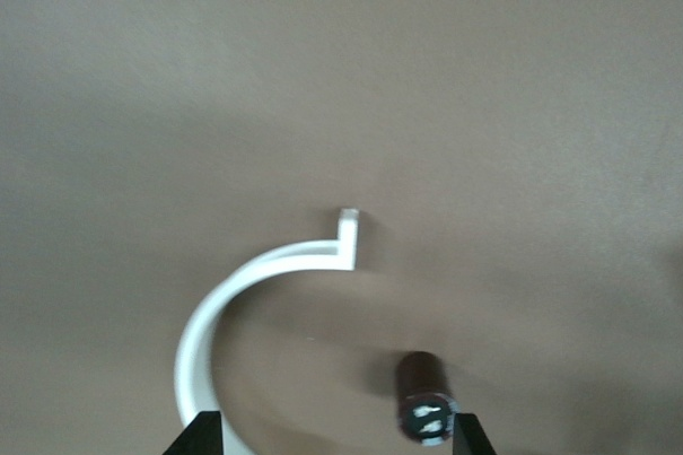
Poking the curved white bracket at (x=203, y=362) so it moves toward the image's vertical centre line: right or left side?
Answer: Left.
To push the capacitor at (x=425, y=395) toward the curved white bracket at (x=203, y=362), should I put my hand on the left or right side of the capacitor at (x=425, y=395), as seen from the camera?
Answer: Right.
